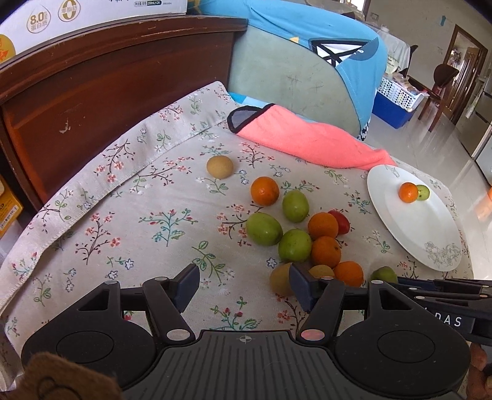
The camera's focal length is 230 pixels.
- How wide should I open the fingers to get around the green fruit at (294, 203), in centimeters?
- about 2.8 centimeters
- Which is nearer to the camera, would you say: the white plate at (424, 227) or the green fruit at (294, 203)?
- the green fruit
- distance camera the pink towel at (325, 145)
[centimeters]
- about 32.0 centimeters
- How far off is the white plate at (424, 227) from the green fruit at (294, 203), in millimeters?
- about 223 millimeters
